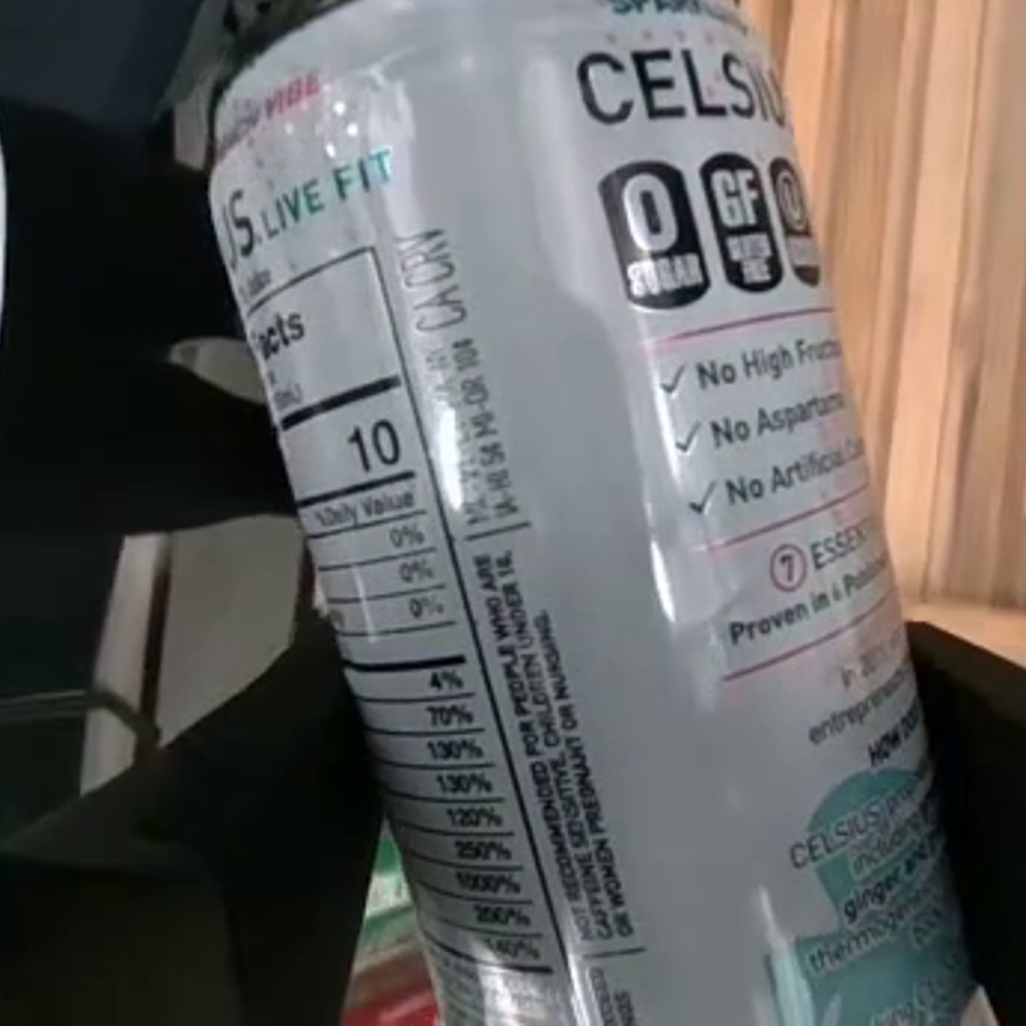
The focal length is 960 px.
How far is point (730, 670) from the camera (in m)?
0.08
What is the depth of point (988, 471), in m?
0.31
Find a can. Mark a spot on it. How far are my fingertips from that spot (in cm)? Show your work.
Where the fingertips would meet: pixel (667, 652), depth ≈ 10.9 cm
Can: pixel (513, 218), depth ≈ 7.4 cm
Ahead = object depth - fingertip depth = 7.4 - 10.9 = -3.5 cm
Right of the fingertips ≈ -1.5 cm
Down from the fingertips ≈ -3.9 cm
Distance = √(ahead² + right² + down²) = √((-3.5)² + (-1.5)² + (-3.9)²) = 5.5 cm
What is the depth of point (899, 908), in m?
0.08
